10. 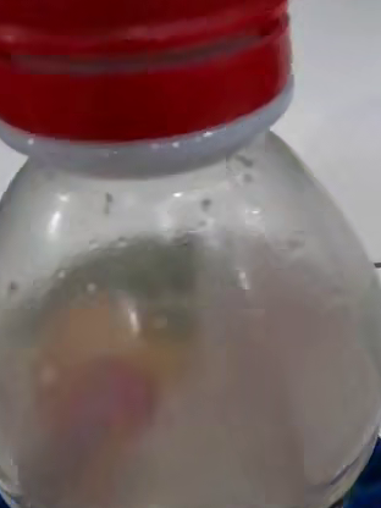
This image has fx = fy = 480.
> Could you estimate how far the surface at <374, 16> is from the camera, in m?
0.625 metres
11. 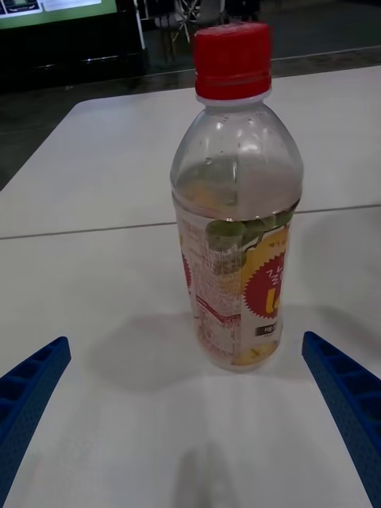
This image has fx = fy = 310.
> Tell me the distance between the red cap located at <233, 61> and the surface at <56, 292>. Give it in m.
0.277 metres
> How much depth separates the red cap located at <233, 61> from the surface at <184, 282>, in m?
0.192 metres
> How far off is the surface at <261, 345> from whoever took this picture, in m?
0.219 metres
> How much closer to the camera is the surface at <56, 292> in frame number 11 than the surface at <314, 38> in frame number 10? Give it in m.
0.275 metres
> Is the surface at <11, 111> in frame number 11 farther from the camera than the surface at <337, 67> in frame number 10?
yes
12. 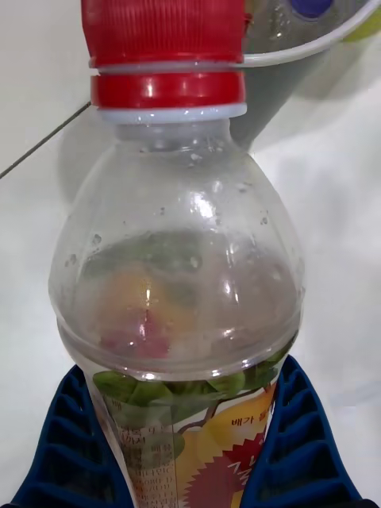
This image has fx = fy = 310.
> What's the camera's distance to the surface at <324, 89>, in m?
0.411 metres
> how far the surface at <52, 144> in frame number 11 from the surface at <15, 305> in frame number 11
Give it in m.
0.434 metres
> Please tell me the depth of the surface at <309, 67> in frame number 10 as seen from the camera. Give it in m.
0.528 metres
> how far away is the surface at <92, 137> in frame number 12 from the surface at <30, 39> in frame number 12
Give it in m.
0.152 metres
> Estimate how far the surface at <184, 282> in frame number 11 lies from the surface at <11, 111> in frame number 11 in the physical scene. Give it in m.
3.810 metres
